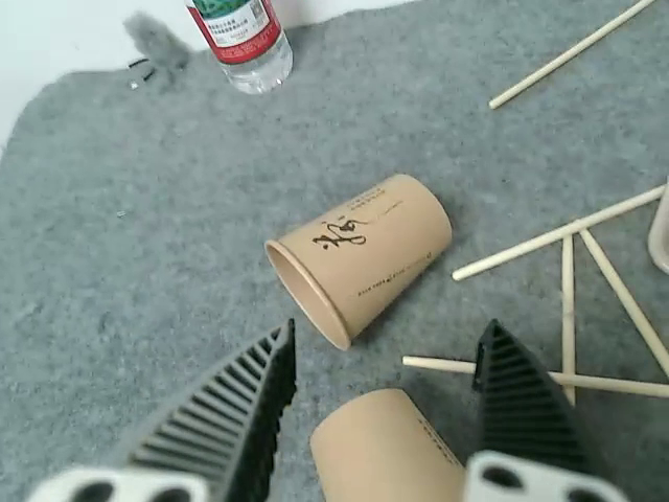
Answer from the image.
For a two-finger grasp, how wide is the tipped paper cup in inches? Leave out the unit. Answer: 2.3
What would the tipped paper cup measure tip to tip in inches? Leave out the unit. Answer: 4.2
